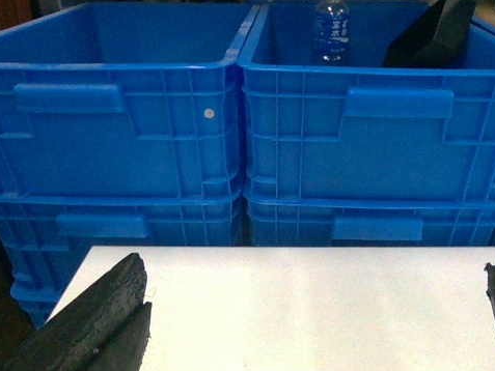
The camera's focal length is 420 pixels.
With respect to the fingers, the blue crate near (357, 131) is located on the right.
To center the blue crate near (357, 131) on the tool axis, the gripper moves 0.069 metres to the right and 0.112 metres down.
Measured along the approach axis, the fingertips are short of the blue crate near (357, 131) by 0.321 metres.
